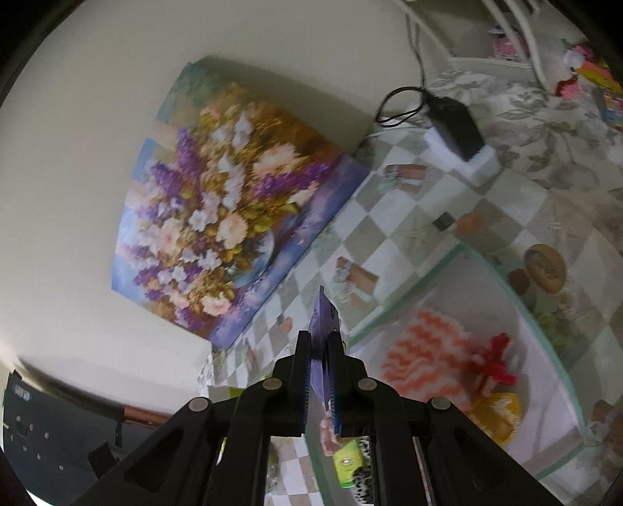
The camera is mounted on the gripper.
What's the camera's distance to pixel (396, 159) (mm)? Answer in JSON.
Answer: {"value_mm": 342}
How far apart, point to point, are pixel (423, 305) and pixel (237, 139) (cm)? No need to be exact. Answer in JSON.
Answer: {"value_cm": 37}
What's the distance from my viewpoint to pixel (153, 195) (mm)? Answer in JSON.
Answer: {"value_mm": 376}
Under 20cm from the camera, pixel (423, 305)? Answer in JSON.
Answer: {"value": false}
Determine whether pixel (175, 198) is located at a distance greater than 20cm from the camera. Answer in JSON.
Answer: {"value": true}
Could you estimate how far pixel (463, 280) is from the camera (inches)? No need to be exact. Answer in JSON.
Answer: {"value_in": 8}
